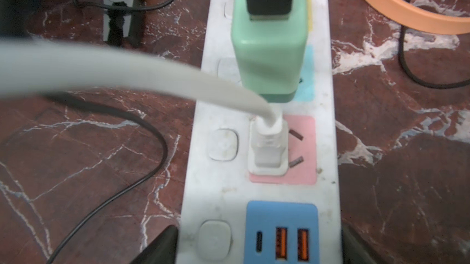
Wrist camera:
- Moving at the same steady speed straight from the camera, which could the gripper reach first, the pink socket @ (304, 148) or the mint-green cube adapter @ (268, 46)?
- the mint-green cube adapter
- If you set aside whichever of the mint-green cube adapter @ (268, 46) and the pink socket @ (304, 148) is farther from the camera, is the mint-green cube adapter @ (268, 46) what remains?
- yes
